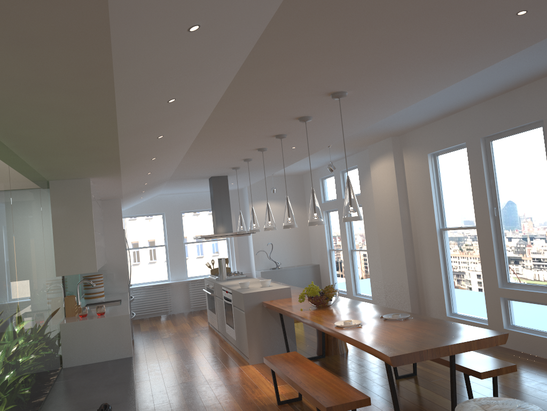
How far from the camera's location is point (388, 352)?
2.93 meters

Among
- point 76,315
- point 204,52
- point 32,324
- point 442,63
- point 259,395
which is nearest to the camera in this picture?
point 204,52

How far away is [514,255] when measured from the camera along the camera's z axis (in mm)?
5087

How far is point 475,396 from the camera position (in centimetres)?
391

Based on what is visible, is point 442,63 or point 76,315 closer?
point 442,63

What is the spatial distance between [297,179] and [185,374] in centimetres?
591

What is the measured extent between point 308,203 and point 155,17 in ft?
28.9

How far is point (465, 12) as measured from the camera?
2407 mm

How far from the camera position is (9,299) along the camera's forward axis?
2.93 m

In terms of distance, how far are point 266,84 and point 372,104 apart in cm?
125

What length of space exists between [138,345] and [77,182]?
3.31m

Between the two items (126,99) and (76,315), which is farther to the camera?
(76,315)

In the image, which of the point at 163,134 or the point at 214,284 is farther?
the point at 214,284

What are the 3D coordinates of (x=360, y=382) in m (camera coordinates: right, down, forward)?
(0.83, 1.69, 4.53)

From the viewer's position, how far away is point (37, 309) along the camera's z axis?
3.75 metres

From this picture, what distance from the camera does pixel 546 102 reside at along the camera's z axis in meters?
4.47

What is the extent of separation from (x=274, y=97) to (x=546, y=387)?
328cm

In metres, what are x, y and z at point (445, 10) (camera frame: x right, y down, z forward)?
(0.86, -0.97, 2.37)

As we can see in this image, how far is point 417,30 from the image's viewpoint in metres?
2.58

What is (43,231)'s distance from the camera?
431cm

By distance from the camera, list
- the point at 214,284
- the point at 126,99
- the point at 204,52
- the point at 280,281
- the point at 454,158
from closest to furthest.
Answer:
1. the point at 204,52
2. the point at 126,99
3. the point at 454,158
4. the point at 214,284
5. the point at 280,281

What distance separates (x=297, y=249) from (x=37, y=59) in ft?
29.0

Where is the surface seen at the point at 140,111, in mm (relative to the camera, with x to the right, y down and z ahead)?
(-799, -565, 2838)
